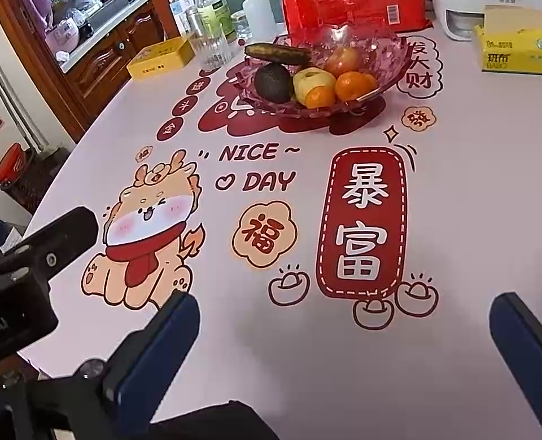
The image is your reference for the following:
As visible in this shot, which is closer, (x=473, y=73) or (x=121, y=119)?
(x=473, y=73)

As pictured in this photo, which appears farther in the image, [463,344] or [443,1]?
[443,1]

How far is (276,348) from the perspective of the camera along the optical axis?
0.325 meters

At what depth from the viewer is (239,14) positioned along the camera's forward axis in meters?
0.728

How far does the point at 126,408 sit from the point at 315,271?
298 millimetres

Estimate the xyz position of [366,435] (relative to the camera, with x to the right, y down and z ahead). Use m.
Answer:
(0.072, 0.190, 0.251)

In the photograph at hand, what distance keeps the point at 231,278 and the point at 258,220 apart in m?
0.080

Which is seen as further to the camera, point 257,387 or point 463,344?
point 257,387

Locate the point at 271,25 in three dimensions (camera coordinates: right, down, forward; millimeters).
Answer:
(-17, -440, 701)

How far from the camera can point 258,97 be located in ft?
1.602

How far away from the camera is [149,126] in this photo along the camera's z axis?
651mm

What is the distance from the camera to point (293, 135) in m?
0.494

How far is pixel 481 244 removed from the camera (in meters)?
0.309

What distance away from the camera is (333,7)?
1.850 ft

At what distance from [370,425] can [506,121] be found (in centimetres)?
42.4

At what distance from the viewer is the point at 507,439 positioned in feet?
0.653

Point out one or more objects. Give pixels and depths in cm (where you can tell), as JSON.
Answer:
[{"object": "tissue box", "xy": [516, 54], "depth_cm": 40.1}, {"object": "pink glass bowl", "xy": [377, 54]}]

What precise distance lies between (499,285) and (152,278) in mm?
401
